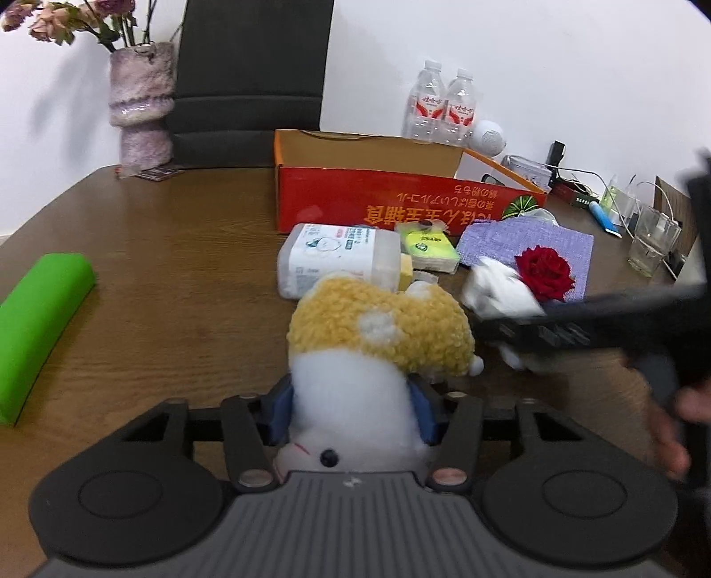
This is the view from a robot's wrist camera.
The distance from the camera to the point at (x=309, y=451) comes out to 9.7 centimeters.
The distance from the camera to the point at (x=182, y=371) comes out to 17.7 centimeters.
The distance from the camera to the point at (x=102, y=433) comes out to 13.2 centimeters.
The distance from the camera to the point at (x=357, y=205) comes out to 31.8 centimeters.
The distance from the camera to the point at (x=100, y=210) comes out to 34.4 centimeters.
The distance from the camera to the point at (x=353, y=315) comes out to 12.7 centimeters.
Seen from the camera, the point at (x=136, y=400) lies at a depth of 15.4 centimeters.
